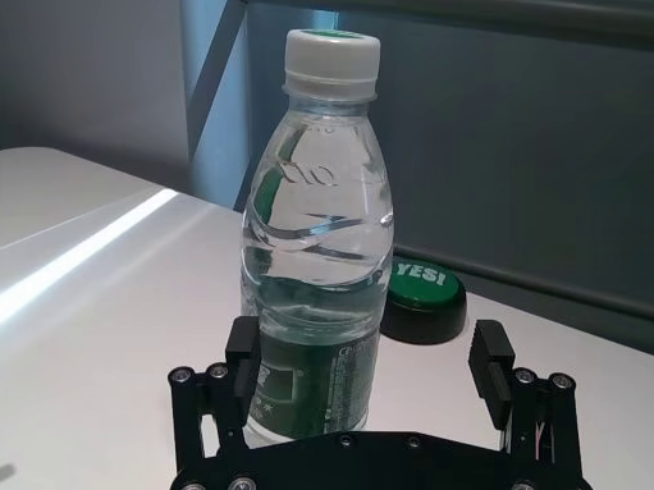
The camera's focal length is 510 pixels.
The bottle at 318,233: more than 0.4 meters from the lens or not? Yes or no? -> no
Give me the range from the camera to the green button at 422,296. Use metres. Number only. -> 0.389
which is nearer, pixel 598,444 or pixel 521,187 -> pixel 598,444
Tell me the distance between the camera and pixel 28,291. Use metres. Number only. -> 0.418
Could you estimate how far pixel 236,72 is from the camera? Use metres. Number only. -> 0.740
